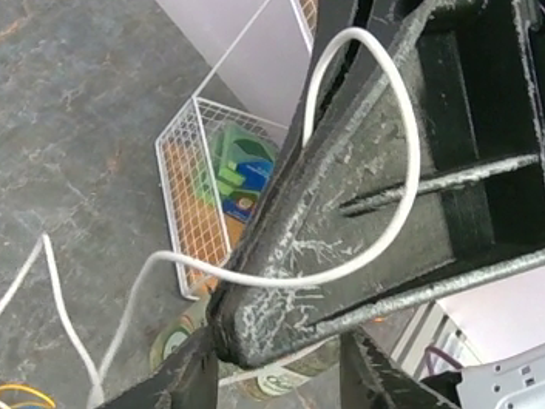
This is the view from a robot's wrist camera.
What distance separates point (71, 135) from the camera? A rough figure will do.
62 cm

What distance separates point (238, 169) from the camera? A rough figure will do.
63 cm

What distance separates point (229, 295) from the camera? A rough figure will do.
12 cm

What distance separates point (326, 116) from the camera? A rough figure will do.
13 cm

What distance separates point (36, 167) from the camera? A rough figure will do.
57 cm

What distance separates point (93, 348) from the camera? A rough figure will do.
50 cm

